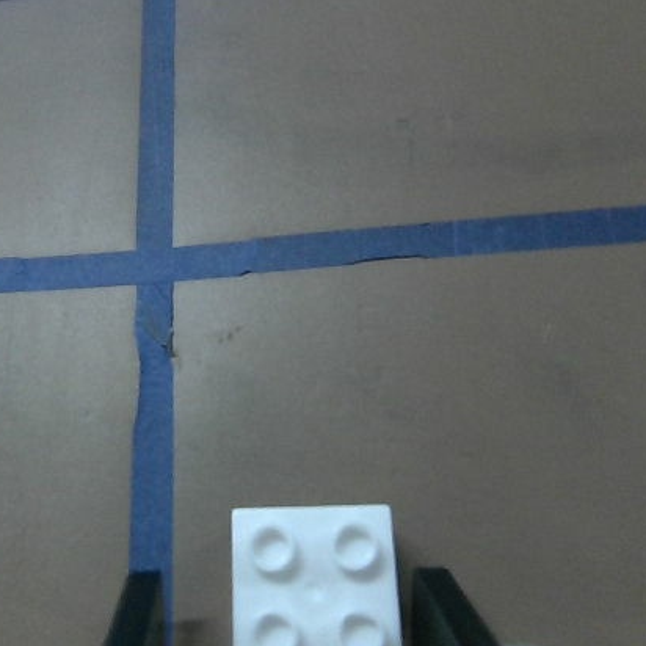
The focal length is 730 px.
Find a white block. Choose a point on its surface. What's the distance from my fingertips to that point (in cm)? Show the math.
Where the fingertips would meet: at (285, 610), depth ~ 16.0 cm
White block: at (314, 568), depth ~ 14.0 cm
Forward = object depth - fingertip depth = 14.0 - 16.0 = -2.0 cm
Right of the fingertips ~ 0.4 cm
Down from the fingertips ~ -1.5 cm
Total distance = sqrt(forward**2 + right**2 + down**2) = sqrt((-2.0)**2 + 0.4**2 + (-1.5)**2) = 2.5 cm
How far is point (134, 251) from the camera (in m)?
0.193
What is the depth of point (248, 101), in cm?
20.5
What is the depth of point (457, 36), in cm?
20.3
